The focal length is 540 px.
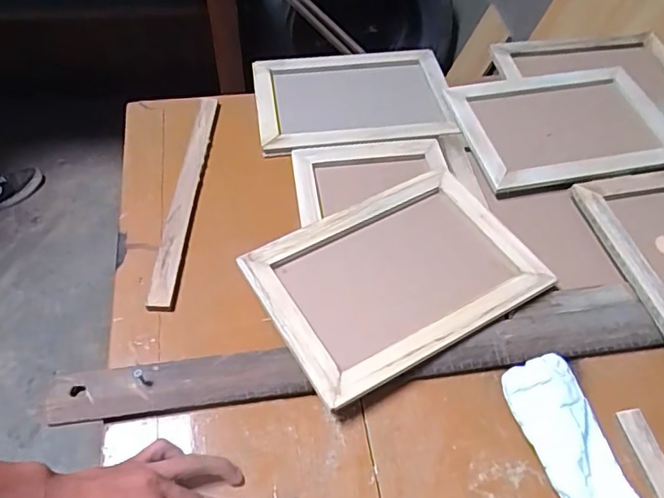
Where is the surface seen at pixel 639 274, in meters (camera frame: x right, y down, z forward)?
(0.349, 0.029, 0.612)

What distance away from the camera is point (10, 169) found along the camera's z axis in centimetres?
174.7

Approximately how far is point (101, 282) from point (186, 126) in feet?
3.162

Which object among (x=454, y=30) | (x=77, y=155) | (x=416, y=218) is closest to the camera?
(x=416, y=218)

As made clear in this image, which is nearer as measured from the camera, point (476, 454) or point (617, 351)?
point (476, 454)

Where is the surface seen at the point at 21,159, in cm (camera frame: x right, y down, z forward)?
(-101.8, -29.4, 178.8)

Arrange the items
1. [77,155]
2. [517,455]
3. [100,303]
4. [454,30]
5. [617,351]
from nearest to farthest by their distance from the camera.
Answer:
[517,455] < [617,351] < [100,303] < [454,30] < [77,155]

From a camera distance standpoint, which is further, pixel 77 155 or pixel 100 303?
pixel 77 155

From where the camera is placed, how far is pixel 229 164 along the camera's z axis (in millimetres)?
741

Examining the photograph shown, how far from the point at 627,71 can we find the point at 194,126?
0.666 m

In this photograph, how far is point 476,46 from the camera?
4.957 feet

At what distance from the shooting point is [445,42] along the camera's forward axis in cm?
166.1

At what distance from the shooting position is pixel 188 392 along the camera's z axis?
1.741 feet

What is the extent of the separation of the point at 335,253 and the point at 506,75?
17.28 inches

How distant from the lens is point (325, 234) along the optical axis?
2.101ft

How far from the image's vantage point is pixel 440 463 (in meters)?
0.510

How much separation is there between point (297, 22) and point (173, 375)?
47.38 inches

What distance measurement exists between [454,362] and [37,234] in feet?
5.044

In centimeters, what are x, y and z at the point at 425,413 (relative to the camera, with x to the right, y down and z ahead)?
(9.3, 16.3, 53.7)

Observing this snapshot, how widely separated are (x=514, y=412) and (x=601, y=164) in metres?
0.386

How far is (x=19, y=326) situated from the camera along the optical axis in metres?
1.466

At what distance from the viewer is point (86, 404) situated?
1.700 feet

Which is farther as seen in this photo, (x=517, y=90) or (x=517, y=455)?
(x=517, y=90)
